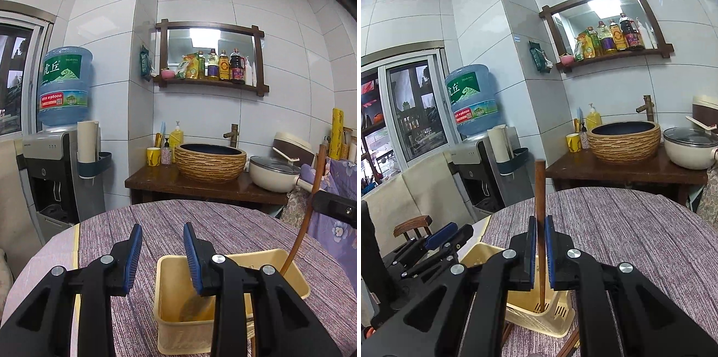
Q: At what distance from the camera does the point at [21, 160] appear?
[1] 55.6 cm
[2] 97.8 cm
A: [1] 55.6 cm
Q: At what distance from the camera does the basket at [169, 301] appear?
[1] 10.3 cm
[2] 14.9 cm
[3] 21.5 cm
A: [2] 14.9 cm
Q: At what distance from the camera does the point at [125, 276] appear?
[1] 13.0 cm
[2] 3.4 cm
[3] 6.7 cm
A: [3] 6.7 cm
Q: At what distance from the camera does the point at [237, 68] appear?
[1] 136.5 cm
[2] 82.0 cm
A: [2] 82.0 cm
